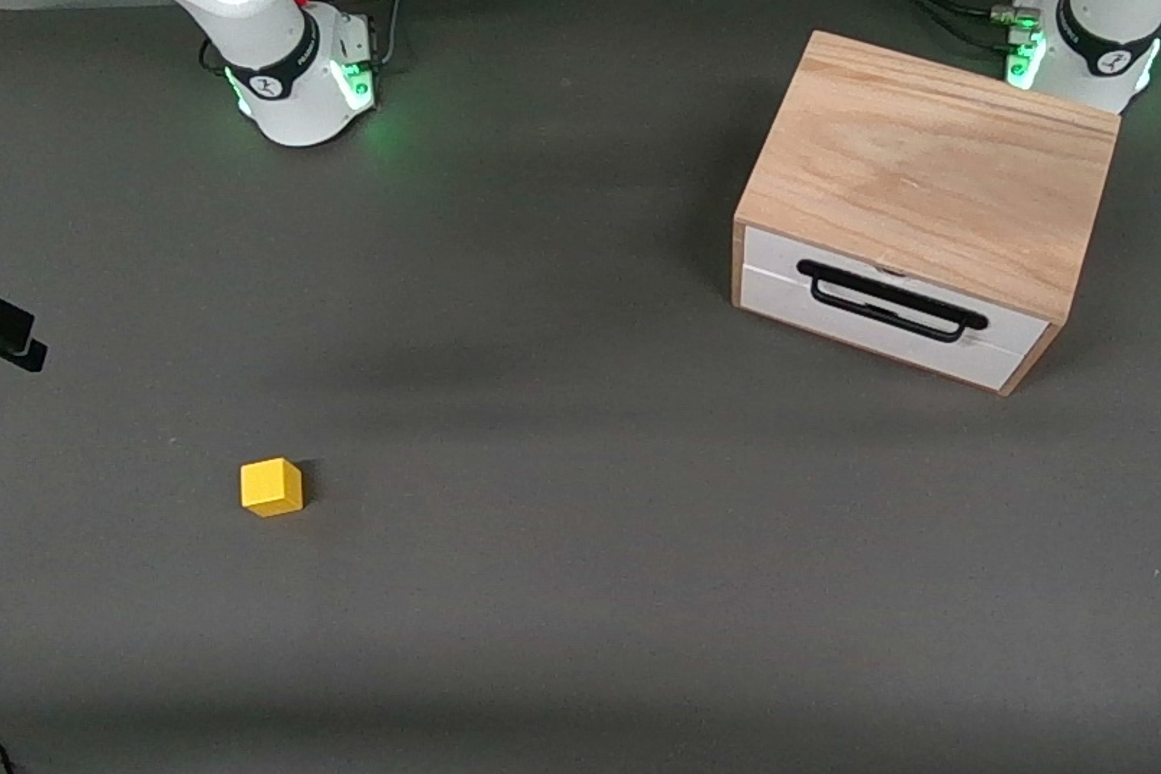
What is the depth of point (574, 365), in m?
1.141
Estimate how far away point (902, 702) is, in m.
0.989
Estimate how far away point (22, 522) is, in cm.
109.7
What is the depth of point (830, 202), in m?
0.960
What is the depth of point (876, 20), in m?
1.301
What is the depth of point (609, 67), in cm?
127.3
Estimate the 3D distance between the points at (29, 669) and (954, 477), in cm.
105.0
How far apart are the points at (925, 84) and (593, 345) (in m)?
0.477
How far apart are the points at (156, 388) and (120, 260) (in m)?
0.201
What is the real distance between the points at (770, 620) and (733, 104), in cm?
67.4
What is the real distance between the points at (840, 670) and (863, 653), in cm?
3.1
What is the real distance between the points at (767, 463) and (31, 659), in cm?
85.1
